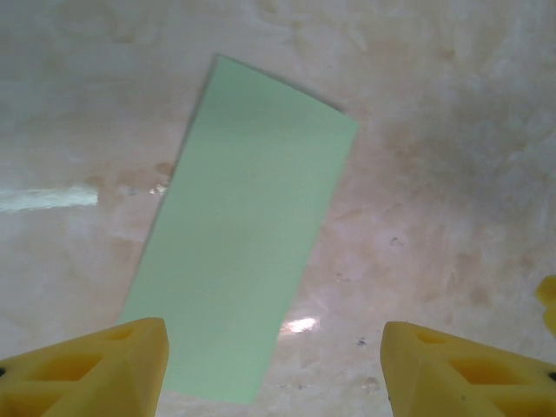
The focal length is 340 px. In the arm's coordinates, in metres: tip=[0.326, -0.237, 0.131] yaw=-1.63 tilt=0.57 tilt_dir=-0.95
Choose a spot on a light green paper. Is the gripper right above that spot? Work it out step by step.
Light green paper: at (241, 213)
Spot straight below the gripper: (183, 249)
Offset right in the image ~ 0.036 m
Offset up in the image ~ 0.020 m
Image right, in the arm's axes = (cos(yaw), sin(yaw)) = (cos(-1.63), sin(-1.63)) = (-0.059, -0.998)
Image up, in the arm's axes = (-sin(yaw), cos(yaw)) = (0.998, -0.059)
Move = offset right * image right + offset up * image up = 0.036 * (-0.059, -0.998) + 0.020 * (0.998, -0.059) = (0.018, -0.037) m
New position = tip + move = (0.326, -0.237) + (0.018, -0.037) = (0.344, -0.274) m
Distance to move = sqrt(0.018**2 + (-0.037)**2) = 0.041 m
Lined up (within 0.02 m)? 0.041 >= 0.02, so no
